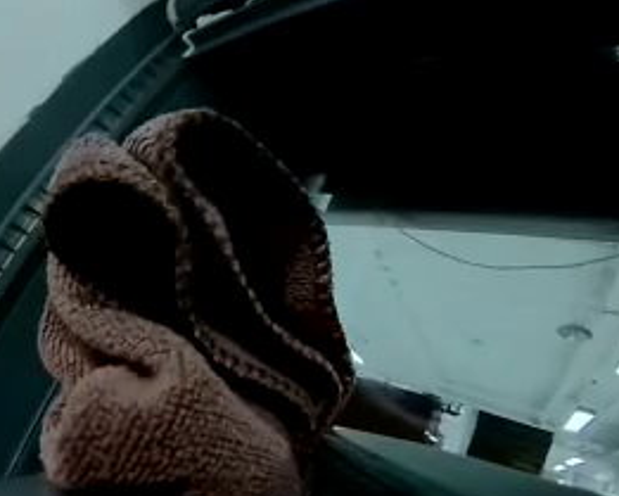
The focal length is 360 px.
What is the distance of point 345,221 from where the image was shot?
46.1cm

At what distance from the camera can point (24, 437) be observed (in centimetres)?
19.5

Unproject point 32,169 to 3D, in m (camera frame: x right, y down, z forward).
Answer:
(-0.196, -0.057, 0.212)

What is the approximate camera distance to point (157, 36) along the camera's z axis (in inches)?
10.74

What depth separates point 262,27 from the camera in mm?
208

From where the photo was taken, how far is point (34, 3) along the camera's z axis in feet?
0.644

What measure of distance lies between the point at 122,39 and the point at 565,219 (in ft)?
1.330

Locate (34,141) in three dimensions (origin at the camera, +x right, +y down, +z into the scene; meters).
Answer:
(-0.199, -0.079, 0.215)

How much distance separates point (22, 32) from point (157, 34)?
11.3 cm

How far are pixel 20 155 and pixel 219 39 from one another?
0.168 m

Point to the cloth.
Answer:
[183,347]

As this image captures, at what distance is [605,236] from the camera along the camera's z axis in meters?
0.261

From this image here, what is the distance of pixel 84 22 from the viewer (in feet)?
0.759

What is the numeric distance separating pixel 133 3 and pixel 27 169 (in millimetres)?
173

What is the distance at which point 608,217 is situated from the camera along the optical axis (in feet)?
0.795
